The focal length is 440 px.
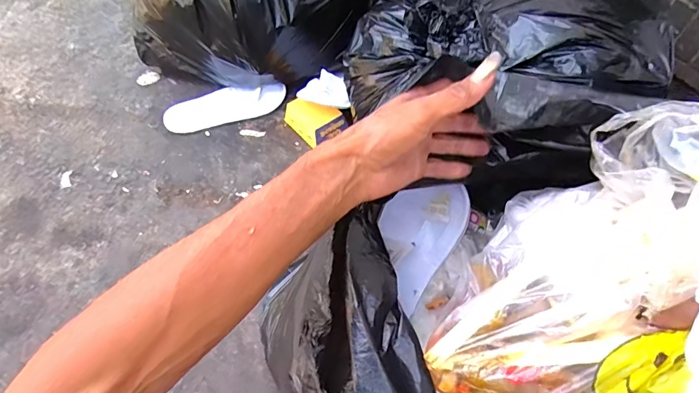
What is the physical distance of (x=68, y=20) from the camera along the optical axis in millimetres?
1076

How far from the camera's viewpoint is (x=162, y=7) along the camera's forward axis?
77.7cm

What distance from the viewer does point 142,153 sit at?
2.923ft

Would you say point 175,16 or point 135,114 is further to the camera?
point 135,114

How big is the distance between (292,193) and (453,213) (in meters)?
0.345

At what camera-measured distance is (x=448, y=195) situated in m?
0.616

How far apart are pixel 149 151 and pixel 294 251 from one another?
687 millimetres

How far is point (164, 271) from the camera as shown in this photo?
11.03 inches

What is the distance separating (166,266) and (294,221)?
88 mm

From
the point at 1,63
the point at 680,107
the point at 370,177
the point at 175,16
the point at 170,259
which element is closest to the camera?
the point at 680,107

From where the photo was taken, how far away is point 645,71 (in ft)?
1.995

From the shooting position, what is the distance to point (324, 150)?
0.323 metres

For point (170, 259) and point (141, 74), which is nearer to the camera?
point (170, 259)

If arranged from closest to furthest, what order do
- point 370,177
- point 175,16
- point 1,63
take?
1. point 370,177
2. point 175,16
3. point 1,63

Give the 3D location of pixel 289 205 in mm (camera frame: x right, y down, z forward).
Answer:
(-43, 6, 312)

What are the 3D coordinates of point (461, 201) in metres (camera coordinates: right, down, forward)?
(0.157, 0.008, 0.614)

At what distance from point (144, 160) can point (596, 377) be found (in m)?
0.849

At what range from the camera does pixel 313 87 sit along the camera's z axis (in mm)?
869

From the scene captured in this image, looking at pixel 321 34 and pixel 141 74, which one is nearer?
pixel 321 34

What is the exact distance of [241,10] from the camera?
2.458ft

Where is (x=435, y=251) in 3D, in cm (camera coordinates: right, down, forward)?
(11.2, 7.1, 57.1)

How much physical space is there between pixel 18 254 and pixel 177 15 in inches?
20.09

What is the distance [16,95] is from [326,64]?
702 millimetres
